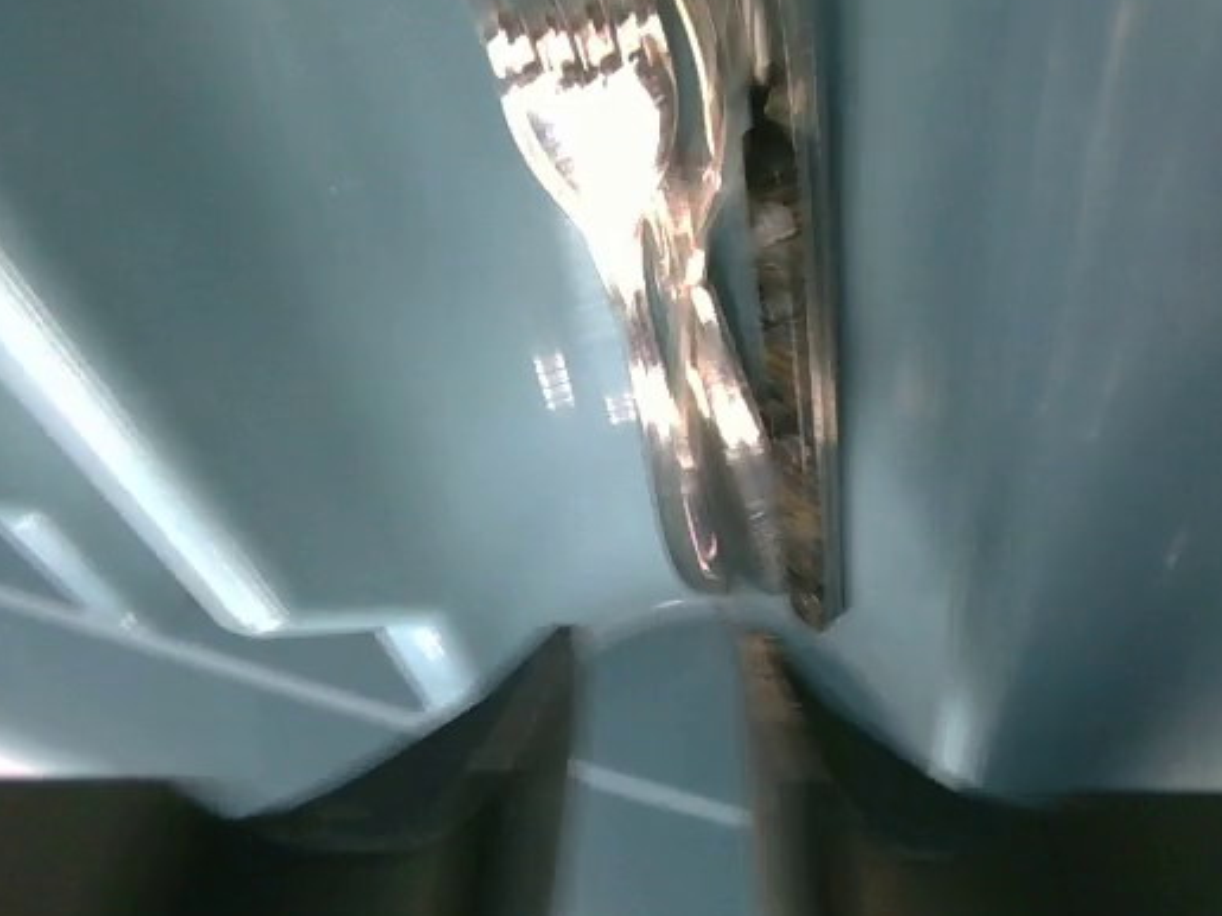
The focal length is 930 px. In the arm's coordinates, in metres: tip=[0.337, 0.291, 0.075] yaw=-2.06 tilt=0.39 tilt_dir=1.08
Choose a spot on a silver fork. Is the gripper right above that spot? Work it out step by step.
Silver fork: pixel (570, 32)
Spot straight below the gripper: (748, 458)
Error right in the picture ≈ -0.025 m
Error up in the picture ≈ 0.077 m
Picture right, in the arm's axes = (cos(yaw), sin(yaw)) = (cos(-2.06), sin(-2.06)) = (-0.470, -0.883)
Picture up, in the arm's axes = (-sin(yaw), cos(yaw)) = (0.883, -0.470)
Move = error right × picture right + error up × picture up = -0.025 × (-0.470, -0.883) + 0.077 × (0.883, -0.470) = (0.080, -0.014) m
New position = tip + move = (0.337, 0.291) + (0.080, -0.014) = (0.417, 0.277) m
Length of the move = √(0.080² + (-0.014)²) = 0.081 m
Lined up (within 0.02 m)? 0.081 ≥ 0.02, so no
